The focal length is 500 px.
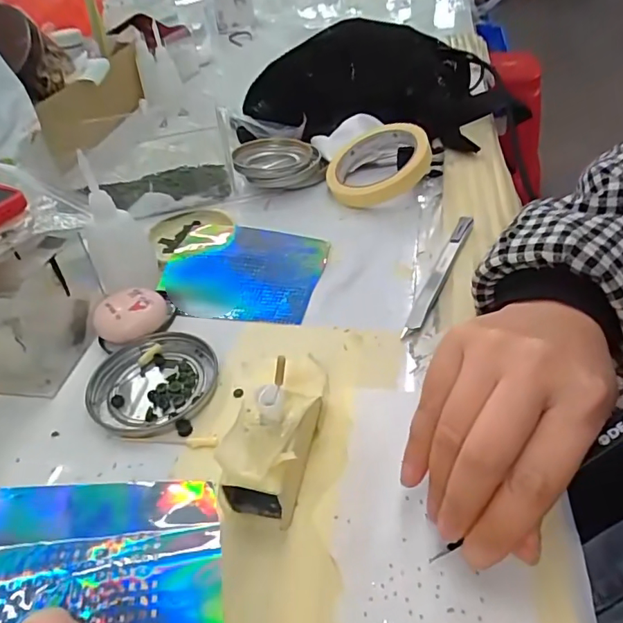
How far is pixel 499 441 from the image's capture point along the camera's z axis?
0.193 metres

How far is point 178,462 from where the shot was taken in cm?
27.5

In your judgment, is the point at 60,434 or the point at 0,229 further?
the point at 0,229

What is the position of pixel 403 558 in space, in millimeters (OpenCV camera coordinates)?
(41, 111, 225)

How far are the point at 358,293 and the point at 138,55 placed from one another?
560mm

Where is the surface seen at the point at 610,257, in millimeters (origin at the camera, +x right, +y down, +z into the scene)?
(152, -27, 256)

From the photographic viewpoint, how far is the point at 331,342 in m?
0.332

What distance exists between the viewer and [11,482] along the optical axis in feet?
0.910

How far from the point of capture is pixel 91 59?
0.631 m

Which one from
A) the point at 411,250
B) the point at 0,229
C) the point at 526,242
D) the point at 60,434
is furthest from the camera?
the point at 411,250

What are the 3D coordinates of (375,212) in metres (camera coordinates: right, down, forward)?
(0.058, -0.090, 0.455)

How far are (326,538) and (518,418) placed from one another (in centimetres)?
10.6

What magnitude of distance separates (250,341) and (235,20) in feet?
3.330

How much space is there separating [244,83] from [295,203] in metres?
0.650

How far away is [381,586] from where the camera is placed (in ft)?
0.716

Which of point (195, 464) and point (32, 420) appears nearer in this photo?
point (195, 464)

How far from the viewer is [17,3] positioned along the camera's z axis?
90.4 centimetres

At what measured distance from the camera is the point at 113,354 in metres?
0.339

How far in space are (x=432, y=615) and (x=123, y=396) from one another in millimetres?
212

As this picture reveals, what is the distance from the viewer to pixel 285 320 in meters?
0.355

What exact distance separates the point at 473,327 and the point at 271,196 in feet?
1.034

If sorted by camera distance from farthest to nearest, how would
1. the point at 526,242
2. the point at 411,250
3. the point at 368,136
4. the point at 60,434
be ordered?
the point at 368,136 > the point at 411,250 > the point at 60,434 > the point at 526,242

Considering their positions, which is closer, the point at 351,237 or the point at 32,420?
the point at 32,420
